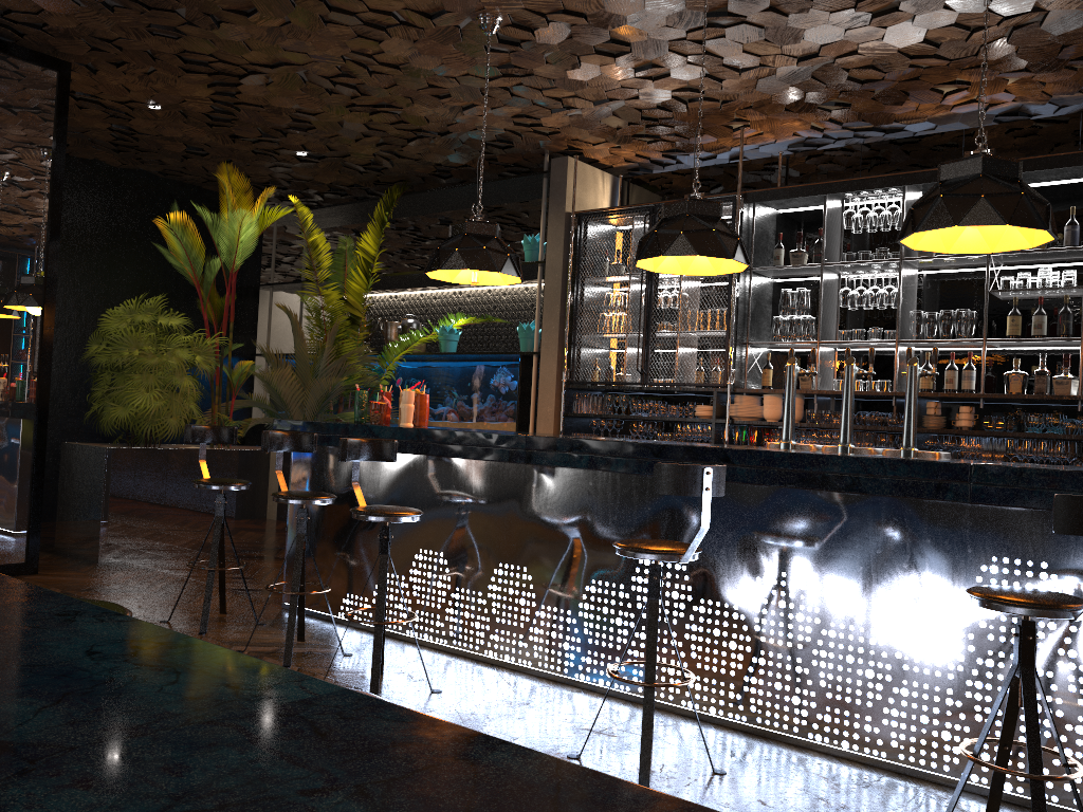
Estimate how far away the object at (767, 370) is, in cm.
726.1
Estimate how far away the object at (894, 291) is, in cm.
674.8
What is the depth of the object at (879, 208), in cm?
669.5
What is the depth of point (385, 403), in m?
5.705
